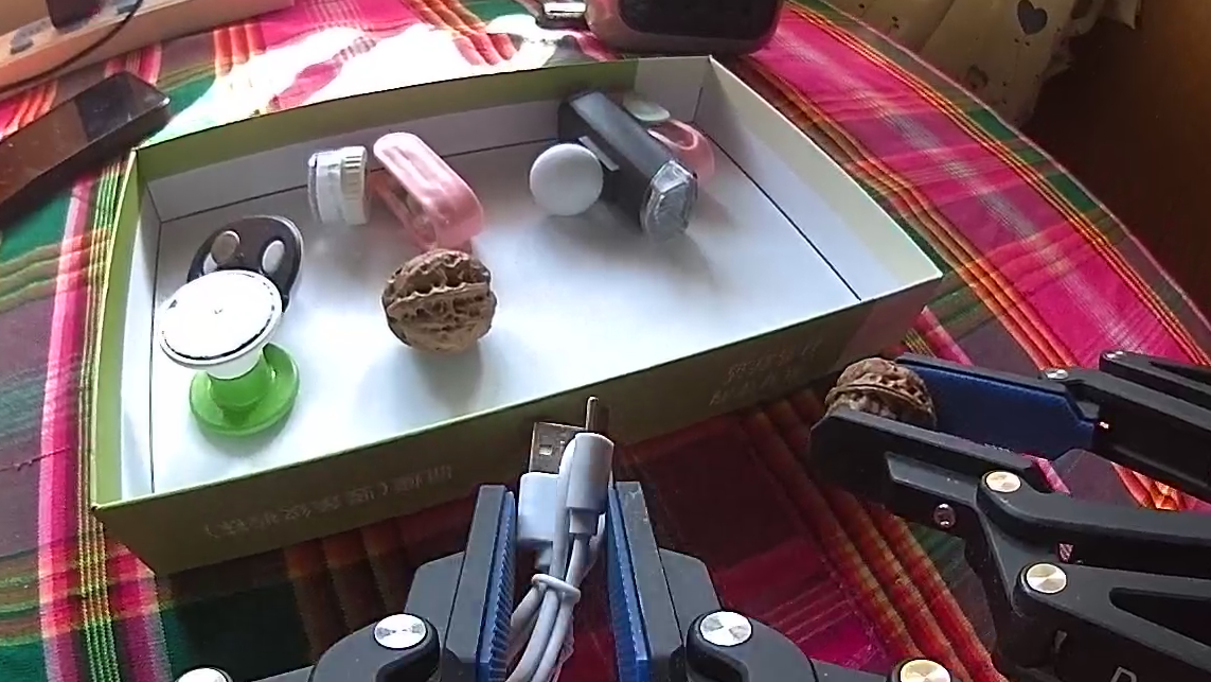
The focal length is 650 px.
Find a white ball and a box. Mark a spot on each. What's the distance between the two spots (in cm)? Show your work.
White ball: at (565, 178), depth: about 22.4 cm
Box: at (788, 279), depth: about 22.6 cm
Difference in the image plane: about 8.8 cm
Depth difference = 22.6 - 22.4 = 0.2 cm
Straight-line distance = sqrt(difference in the image plane^2 + depth difference^2) = sqrt(8.8^2 + 0.2^2) = 8.8 cm
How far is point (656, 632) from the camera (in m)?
0.079
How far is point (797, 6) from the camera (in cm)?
45.8
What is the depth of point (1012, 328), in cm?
22.7
